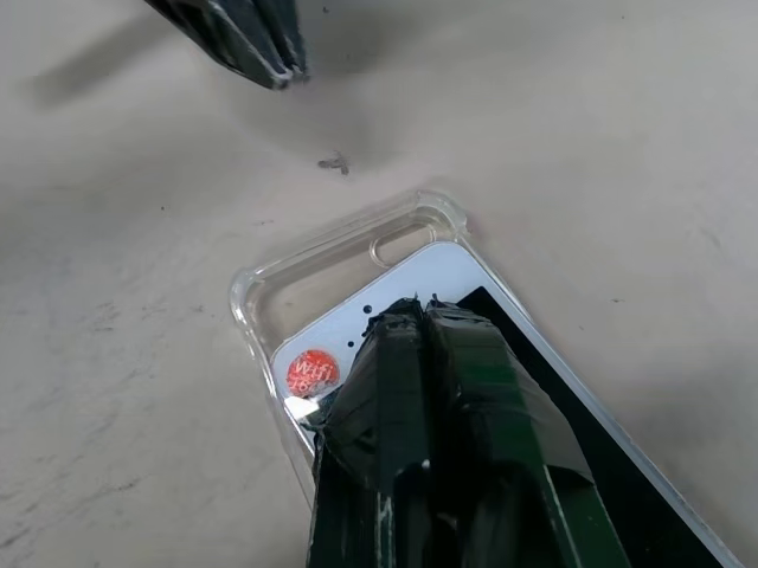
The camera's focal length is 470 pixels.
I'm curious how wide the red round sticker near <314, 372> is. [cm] 1.1 cm
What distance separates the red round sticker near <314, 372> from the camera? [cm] 10.4 cm
